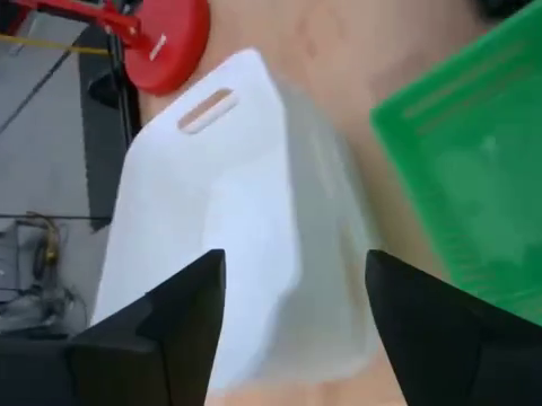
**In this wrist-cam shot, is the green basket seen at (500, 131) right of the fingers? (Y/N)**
Y

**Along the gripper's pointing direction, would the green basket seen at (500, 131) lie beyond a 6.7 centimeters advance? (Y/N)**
Y

